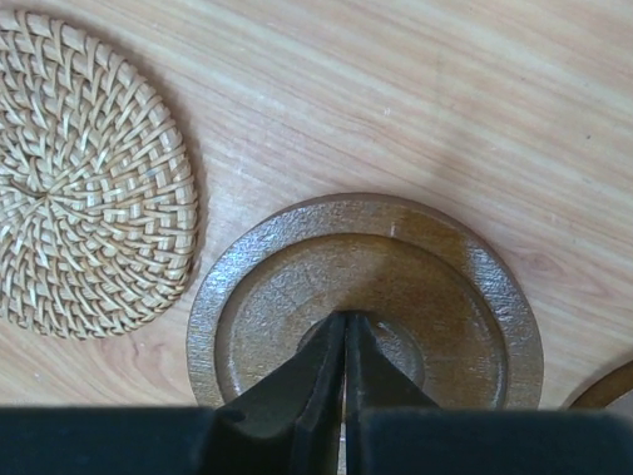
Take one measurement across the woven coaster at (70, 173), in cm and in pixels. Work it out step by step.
Physical size ≈ 9.4 cm
Edges: (85, 33), (85, 339)
Size in the image = 339 - 33 = 306 px
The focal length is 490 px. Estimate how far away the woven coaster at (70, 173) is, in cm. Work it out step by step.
Depth = focal length × physical size / size in the image = 490 × 9.4 / 306 = 15.1 cm
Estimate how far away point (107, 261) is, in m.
0.151
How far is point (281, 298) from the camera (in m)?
0.147
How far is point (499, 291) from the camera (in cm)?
13.9
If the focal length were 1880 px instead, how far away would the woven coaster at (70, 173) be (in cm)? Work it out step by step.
Depth = focal length × physical size / size in the image = 1880 × 9.4 / 306 = 57.8 cm
